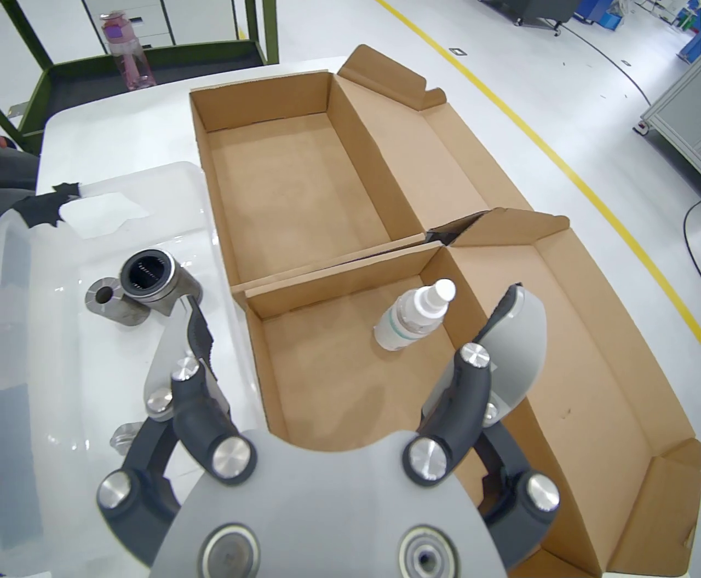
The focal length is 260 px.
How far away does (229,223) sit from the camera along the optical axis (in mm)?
345

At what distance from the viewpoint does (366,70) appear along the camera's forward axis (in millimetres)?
406

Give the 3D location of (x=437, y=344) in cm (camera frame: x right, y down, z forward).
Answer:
(11.1, 7.6, 30.3)

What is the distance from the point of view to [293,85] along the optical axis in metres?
0.391

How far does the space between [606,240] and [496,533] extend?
1833 mm

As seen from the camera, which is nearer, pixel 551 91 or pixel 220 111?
pixel 220 111

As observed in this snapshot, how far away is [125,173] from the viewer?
0.370m

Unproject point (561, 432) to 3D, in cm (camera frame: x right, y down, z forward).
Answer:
(19.8, 13.8, 21.9)

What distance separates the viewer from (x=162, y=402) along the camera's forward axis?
0.261 ft

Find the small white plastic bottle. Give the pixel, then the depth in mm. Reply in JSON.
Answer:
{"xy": [416, 321], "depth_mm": 203}

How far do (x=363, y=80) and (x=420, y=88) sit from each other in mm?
125

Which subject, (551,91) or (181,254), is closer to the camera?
(181,254)

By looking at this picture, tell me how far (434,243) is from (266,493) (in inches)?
10.48

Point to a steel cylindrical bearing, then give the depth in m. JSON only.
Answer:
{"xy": [147, 272], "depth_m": 0.255}

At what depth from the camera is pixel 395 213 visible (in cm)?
33.0

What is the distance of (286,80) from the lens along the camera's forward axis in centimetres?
38.1

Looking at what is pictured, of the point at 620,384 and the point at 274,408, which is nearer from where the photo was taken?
the point at 274,408

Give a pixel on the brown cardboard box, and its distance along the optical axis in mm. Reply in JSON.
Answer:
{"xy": [574, 327], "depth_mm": 324}

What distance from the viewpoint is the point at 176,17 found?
1314 millimetres

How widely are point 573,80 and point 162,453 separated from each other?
3.277 meters

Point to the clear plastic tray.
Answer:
(33, 339)
